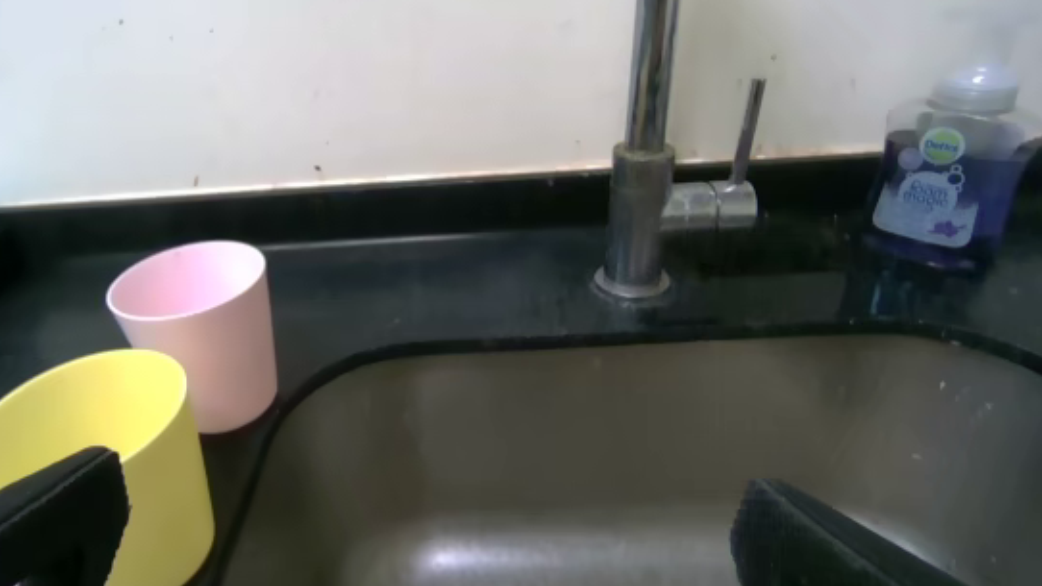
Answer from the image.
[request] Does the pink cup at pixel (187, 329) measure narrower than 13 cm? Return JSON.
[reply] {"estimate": true}
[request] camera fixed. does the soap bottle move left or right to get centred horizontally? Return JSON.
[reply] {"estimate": "left"}
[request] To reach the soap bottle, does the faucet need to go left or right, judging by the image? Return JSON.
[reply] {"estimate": "right"}
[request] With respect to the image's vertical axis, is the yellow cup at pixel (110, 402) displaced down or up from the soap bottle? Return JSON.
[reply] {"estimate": "down"}
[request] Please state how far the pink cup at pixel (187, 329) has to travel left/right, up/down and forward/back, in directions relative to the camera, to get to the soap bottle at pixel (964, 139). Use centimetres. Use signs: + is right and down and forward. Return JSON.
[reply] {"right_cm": 45.6, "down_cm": -11.3, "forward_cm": 10.9}
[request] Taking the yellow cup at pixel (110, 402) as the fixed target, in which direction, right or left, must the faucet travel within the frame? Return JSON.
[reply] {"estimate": "left"}
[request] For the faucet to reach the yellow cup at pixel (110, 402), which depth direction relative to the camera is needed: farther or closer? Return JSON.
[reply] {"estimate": "closer"}
